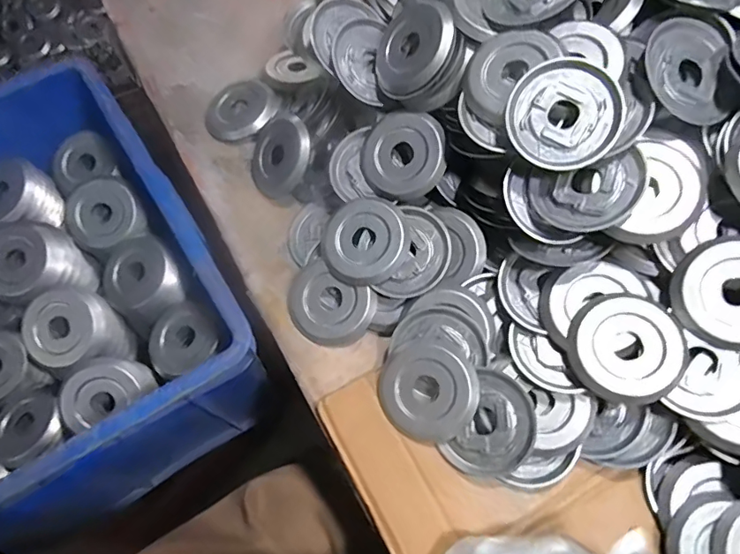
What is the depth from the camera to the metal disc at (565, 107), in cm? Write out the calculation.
Edges: (505, 113), (626, 113)
Physical span parallel to the image plane ~ 9.4 cm
Span in pixels = 626 - 505 = 121 px
Focal length ~ 500 px
Depth = focal length * physical span / span in pixels = 500 * 9.4 / 121 = 38.8 cm
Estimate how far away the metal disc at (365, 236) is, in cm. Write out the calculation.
Edges: (320, 242), (410, 242)
Physical span parallel to the image plane ~ 8.5 cm
Span in pixels = 410 - 320 = 90 px
Depth = focal length * physical span / span in pixels = 500 * 8.5 / 90 = 47.2 cm
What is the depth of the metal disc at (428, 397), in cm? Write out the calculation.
Edges: (428, 340), (428, 443)
Physical span parallel to the image plane ~ 8.7 cm
Span in pixels = 443 - 340 = 103 px
Depth = focal length * physical span / span in pixels = 500 * 8.7 / 103 = 42.2 cm
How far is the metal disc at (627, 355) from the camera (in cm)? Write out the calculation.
Edges: (565, 350), (688, 350)
Physical span parallel to the image plane ~ 9.5 cm
Span in pixels = 688 - 565 = 123 px
Depth = focal length * physical span / span in pixels = 500 * 9.5 / 123 = 38.6 cm
